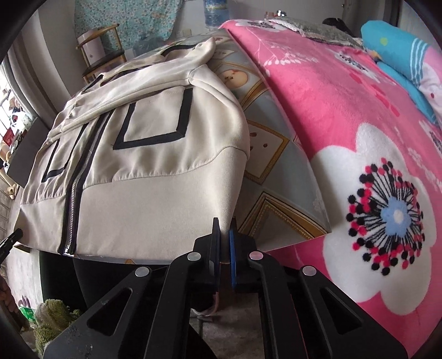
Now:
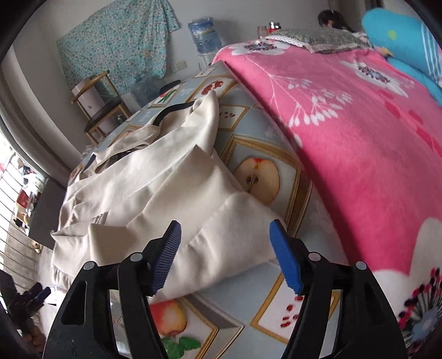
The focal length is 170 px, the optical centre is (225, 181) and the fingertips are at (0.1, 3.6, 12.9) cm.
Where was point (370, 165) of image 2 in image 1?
[317, 84]
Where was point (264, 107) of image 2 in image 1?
[248, 55]
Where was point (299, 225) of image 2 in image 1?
[256, 97]
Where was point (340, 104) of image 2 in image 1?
[306, 60]
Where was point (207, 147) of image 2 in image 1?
[201, 63]
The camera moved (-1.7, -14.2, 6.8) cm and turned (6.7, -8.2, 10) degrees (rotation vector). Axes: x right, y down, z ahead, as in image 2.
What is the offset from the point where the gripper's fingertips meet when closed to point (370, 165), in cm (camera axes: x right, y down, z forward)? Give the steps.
In image 1: (317, 84)
Lens distortion: too large to triangulate
Depth ≈ 14.9 cm
Right of the camera ≈ 17.5 cm
Down from the camera ≈ -1.9 cm
Offset = (right, down, depth) - fingertips = (17.5, -1.9, 14.9) - (0.1, 3.6, 12.9) = (17.4, -5.5, 2.0) cm
Is that point where the fingertips would close? no
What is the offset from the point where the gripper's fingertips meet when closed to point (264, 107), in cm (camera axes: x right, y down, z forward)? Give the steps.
In image 1: (248, 55)
Lens distortion: too large to triangulate
Depth ≈ 30.9 cm
Right of the camera ≈ 7.7 cm
Down from the camera ≈ -14.5 cm
Offset = (right, down, depth) - fingertips = (7.7, -14.5, 30.9) - (0.1, 3.6, 12.9) = (7.6, -18.1, 18.0) cm
Is that point where the fingertips would close? no
